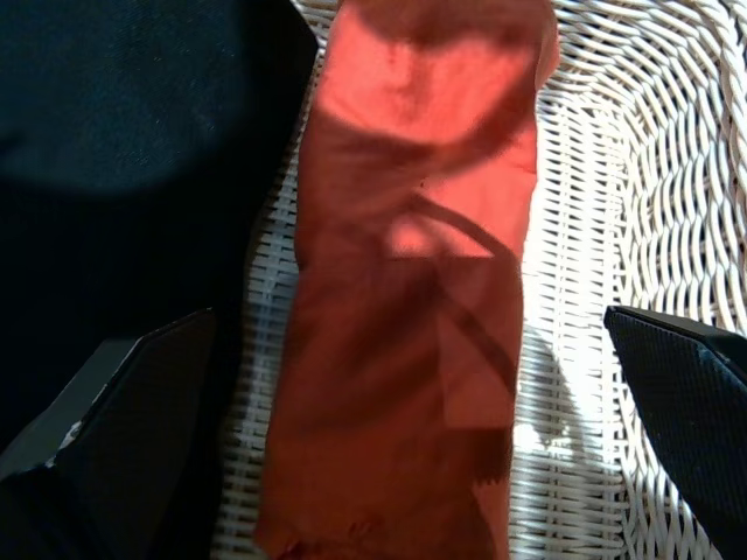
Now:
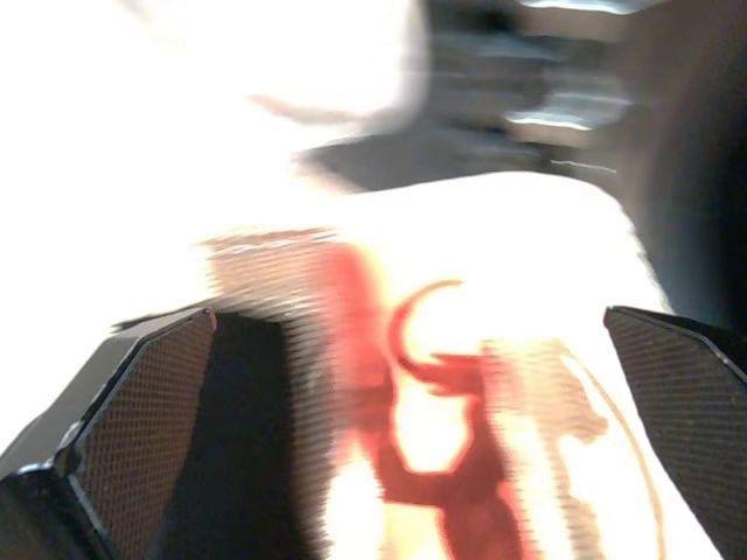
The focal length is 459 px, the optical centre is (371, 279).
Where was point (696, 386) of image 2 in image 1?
on the gripper
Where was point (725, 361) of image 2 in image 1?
on the gripper
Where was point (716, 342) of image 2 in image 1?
on the gripper
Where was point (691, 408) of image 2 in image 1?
on the gripper
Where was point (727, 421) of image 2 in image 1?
on the gripper
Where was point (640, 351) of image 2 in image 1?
on the gripper
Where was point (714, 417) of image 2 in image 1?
on the gripper
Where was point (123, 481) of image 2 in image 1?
on the gripper
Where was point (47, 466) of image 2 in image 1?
on the gripper
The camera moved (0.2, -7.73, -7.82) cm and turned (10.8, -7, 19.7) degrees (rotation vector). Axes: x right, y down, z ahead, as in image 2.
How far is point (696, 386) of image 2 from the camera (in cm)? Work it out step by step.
Same point in image 1: it moves with the camera, so can't triangulate
Depth ≈ 7.9 cm
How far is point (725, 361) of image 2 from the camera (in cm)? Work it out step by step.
Same point in image 1: it moves with the camera, so can't triangulate
Depth ≈ 7.2 cm
